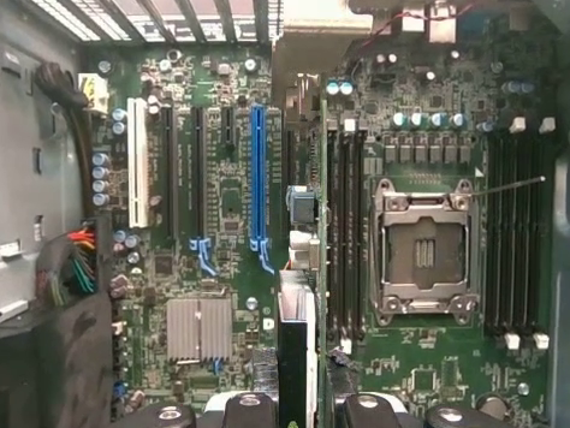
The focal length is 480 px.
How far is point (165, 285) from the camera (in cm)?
33.2
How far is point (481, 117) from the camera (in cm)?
32.7
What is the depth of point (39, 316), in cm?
23.6
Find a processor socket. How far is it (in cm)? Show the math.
Pixel: (421, 236)
Opposite edges: (424, 194), (424, 314)
Apparent size = 314 - 194 = 120 px
Real size ≈ 8.4 cm
Distance from the camera = focal length × real size / apparent size = 480 × 8.4 / 120 = 33.6 cm
